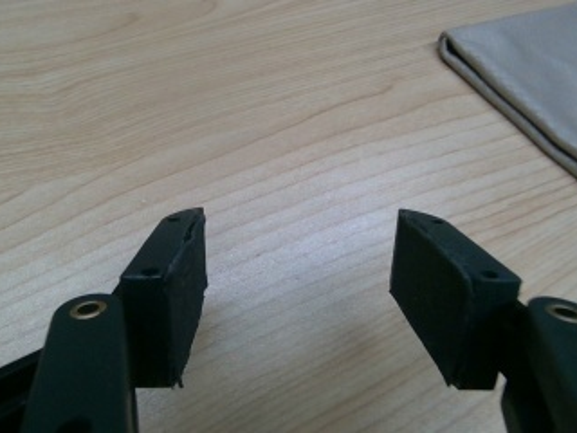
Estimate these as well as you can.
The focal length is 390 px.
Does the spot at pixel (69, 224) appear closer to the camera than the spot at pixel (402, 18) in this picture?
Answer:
yes
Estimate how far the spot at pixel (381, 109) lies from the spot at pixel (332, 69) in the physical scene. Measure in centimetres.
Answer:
3.2 centimetres
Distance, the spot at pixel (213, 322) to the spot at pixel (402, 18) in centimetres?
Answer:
19.4 centimetres
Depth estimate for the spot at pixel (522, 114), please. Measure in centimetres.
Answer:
17.9 centimetres
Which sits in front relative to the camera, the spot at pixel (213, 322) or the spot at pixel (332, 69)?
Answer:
the spot at pixel (213, 322)
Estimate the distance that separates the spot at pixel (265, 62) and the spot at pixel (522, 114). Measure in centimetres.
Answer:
11.7 centimetres
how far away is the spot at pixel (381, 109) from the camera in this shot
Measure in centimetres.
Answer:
17.4 centimetres
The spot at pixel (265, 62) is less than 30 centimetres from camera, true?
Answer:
yes
